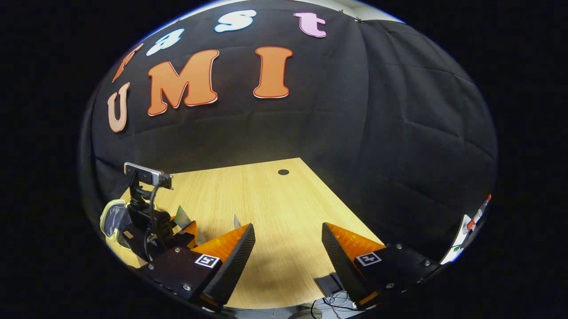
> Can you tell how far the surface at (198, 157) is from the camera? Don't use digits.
six hundred twelve millimetres
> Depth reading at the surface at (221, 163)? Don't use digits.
six hundred seventy millimetres
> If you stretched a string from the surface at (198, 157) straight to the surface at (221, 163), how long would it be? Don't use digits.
one hundred twenty-seven millimetres
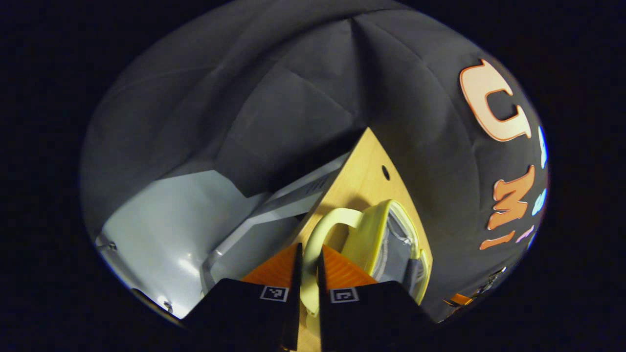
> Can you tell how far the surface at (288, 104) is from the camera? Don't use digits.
five hundred six millimetres
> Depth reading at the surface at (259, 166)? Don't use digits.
seven hundred forty-six millimetres
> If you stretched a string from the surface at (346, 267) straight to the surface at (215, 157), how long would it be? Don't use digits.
eight hundred seventy-one millimetres
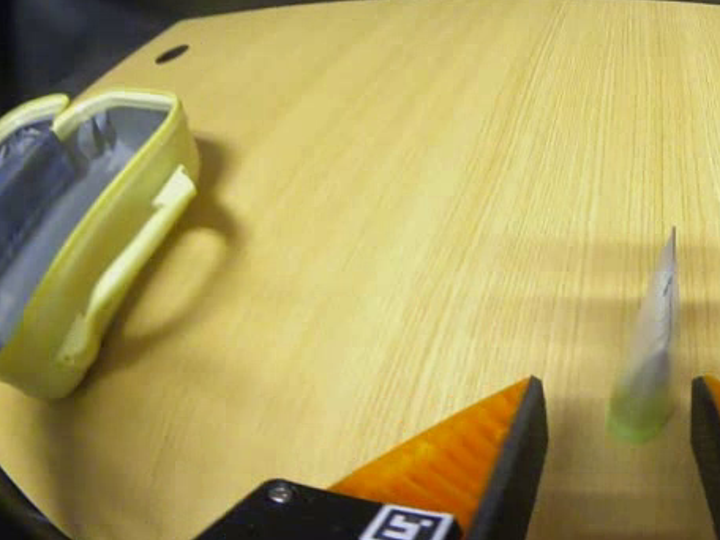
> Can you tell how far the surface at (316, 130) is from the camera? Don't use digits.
four hundred two millimetres
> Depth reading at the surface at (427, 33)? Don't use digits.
four hundred fifty-eight millimetres
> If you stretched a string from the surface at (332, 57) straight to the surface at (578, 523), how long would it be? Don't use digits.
four hundred eighty-eight millimetres
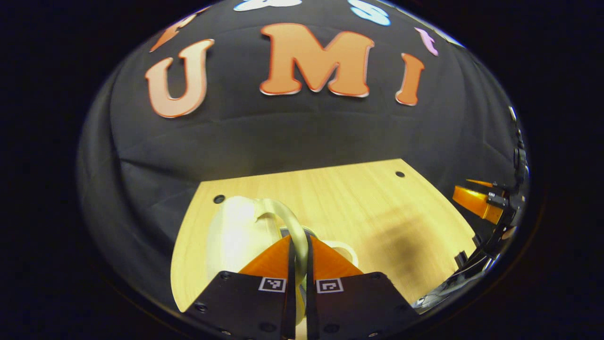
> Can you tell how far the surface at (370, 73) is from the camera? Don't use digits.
three hundred eighty-five millimetres
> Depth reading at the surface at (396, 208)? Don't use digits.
five hundred fourteen millimetres
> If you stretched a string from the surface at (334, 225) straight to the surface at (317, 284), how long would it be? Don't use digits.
four hundred forty-eight millimetres
